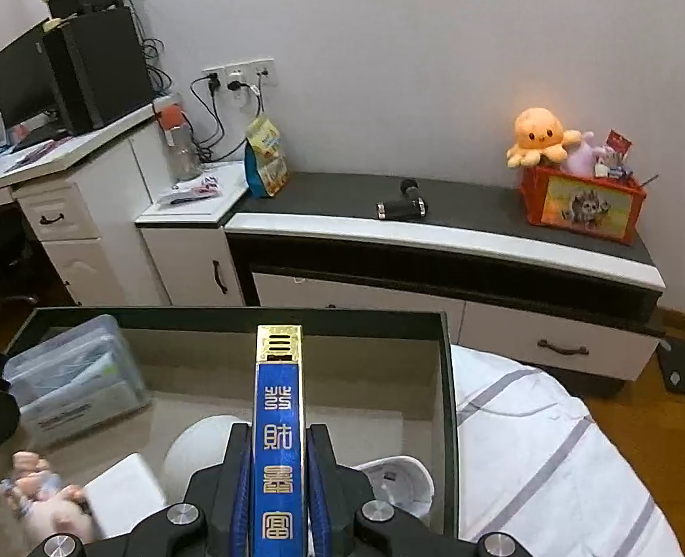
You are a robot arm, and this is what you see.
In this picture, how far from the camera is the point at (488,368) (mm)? The estimated depth of the point at (488,368) from the camera is 243 mm.
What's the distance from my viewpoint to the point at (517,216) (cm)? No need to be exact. The point at (517,216) lies at roughly 100 cm from the camera.
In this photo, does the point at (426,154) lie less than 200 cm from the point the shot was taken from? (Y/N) Y.
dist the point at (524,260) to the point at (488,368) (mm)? The estimated distance from the point at (488,368) to the point at (524,260) is 702 mm.
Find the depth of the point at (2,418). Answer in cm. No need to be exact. In this image, the depth of the point at (2,418) is roughly 9 cm.
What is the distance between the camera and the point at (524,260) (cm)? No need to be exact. The point at (524,260) lies at roughly 86 cm from the camera.
